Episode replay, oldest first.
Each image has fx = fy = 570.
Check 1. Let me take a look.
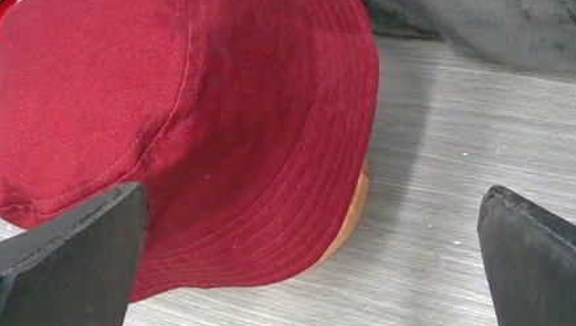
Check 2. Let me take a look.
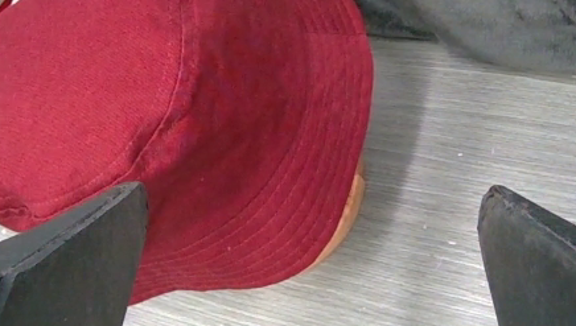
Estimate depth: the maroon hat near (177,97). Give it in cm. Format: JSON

{"answer_cm": 23.9}

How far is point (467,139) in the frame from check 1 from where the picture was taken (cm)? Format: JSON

{"answer_cm": 41.1}

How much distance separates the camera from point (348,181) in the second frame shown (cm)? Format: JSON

{"answer_cm": 31.8}

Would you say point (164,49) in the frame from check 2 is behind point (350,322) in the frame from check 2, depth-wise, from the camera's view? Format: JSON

{"answer": false}

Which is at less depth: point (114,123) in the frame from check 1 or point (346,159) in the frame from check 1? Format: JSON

{"answer": "point (114,123) in the frame from check 1"}

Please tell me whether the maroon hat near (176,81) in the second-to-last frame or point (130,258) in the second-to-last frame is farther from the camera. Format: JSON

{"answer": "maroon hat near (176,81) in the second-to-last frame"}

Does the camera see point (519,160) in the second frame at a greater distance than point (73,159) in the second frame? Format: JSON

{"answer": true}

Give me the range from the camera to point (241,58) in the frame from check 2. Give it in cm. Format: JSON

{"answer_cm": 25.9}

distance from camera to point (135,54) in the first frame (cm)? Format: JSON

{"answer_cm": 24.2}

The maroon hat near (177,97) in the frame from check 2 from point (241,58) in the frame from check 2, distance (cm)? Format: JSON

{"answer_cm": 3.8}

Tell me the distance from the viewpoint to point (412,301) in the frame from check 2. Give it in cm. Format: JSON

{"answer_cm": 39.1}

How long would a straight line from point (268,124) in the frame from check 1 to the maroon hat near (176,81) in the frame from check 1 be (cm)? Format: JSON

{"answer_cm": 5.5}

